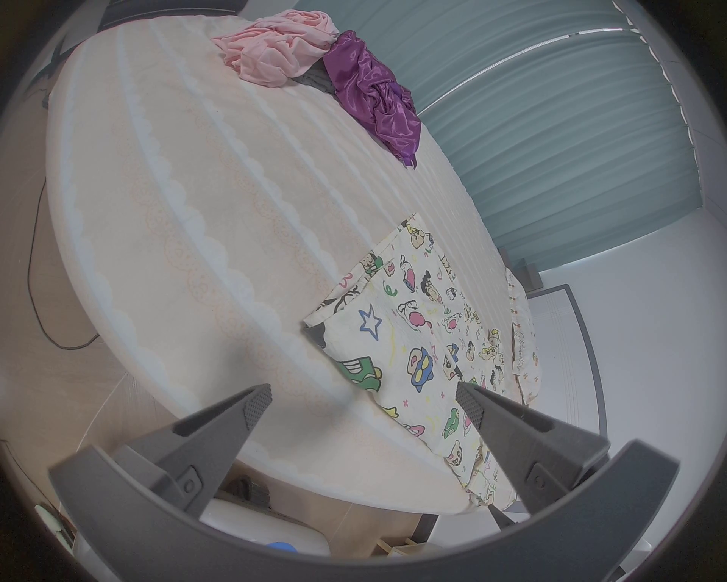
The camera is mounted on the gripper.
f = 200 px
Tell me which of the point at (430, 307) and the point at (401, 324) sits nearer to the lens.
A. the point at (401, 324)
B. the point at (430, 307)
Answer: A. the point at (401, 324)
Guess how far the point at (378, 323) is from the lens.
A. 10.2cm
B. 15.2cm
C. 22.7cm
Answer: B. 15.2cm
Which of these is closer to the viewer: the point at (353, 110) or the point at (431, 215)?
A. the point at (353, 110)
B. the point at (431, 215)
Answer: A. the point at (353, 110)
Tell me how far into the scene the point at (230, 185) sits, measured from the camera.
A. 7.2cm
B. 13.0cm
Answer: B. 13.0cm
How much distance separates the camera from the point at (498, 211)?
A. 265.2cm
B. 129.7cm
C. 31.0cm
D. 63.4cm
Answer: B. 129.7cm
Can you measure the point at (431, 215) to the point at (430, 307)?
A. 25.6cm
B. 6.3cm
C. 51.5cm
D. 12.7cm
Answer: A. 25.6cm
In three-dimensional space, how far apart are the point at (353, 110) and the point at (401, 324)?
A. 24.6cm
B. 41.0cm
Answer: B. 41.0cm
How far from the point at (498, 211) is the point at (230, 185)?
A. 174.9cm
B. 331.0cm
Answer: A. 174.9cm
